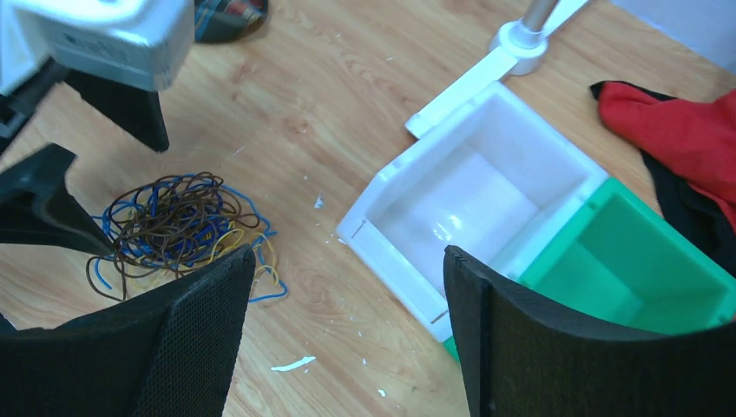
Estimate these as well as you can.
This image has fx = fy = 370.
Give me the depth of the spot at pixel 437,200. Depth: 0.353 m.
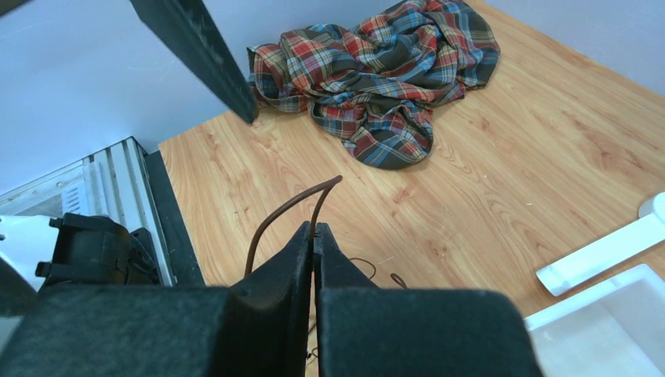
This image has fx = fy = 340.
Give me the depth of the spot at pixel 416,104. Depth: 0.506 m.
